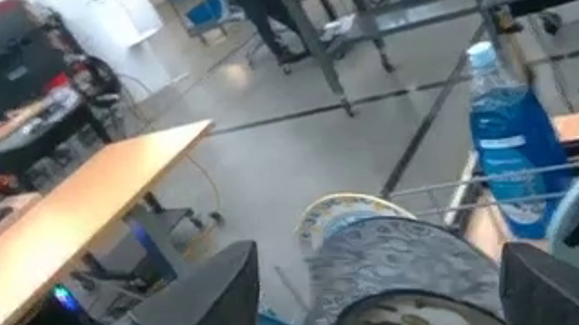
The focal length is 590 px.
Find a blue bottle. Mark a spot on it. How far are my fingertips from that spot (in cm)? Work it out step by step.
Where the fingertips would meet: at (383, 266), depth ≈ 11.0 cm
Blue bottle: at (514, 149), depth ≈ 73.7 cm
Ahead = object depth − fingertip depth = 73.7 − 11.0 = 62.7 cm
Right of the fingertips ≈ 22.3 cm
Down from the fingertips ≈ -3.6 cm
Distance = √(ahead² + right² + down²) = √(62.7² + 22.3² + (-3.6)²) = 66.6 cm
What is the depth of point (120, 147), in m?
2.52
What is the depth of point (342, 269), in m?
0.62
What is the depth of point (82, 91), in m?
2.88
